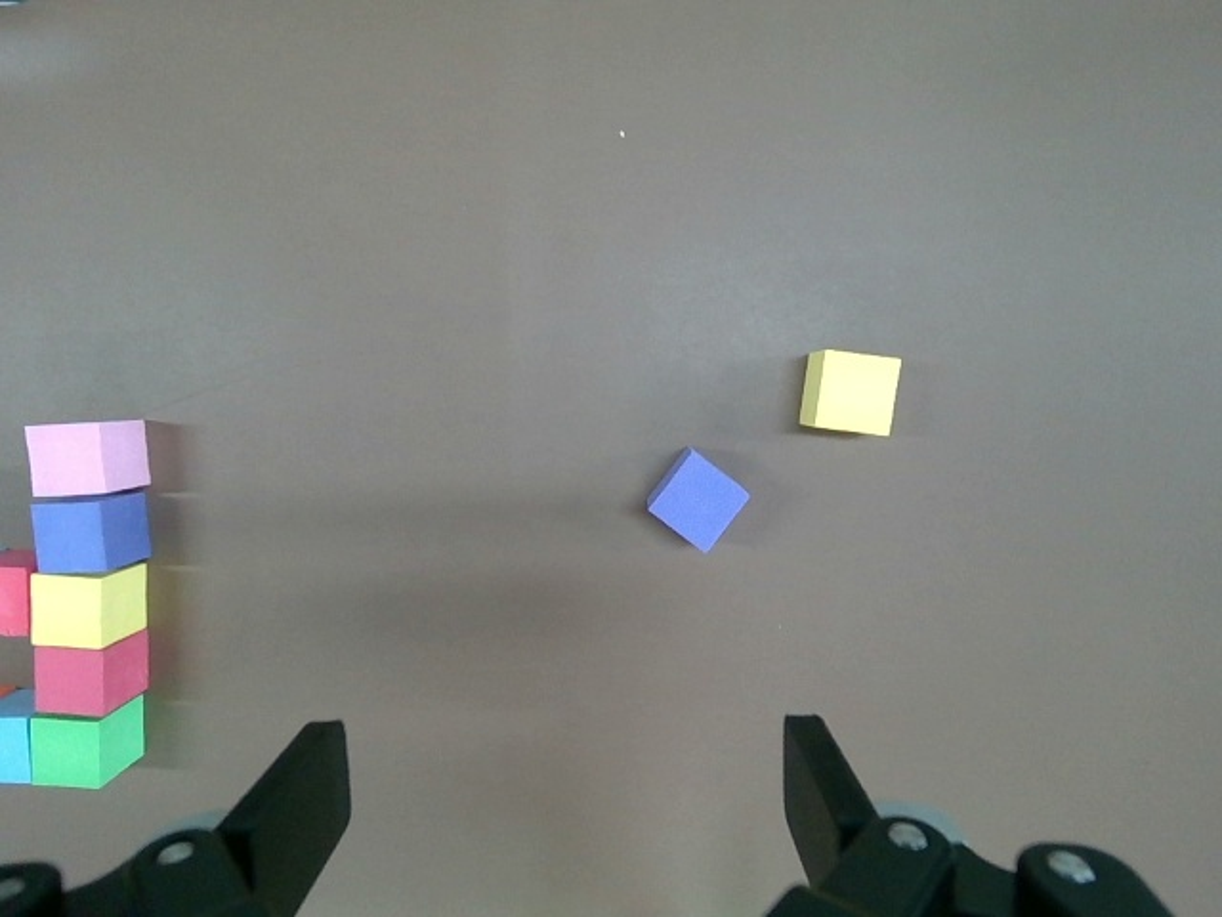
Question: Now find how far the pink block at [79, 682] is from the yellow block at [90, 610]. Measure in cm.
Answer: about 6.6cm

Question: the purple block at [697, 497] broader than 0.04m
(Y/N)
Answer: Y

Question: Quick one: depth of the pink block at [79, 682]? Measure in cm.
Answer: about 62.6cm

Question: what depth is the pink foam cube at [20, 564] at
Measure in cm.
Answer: about 63.8cm

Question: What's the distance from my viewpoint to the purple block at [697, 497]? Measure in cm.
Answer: about 59.5cm

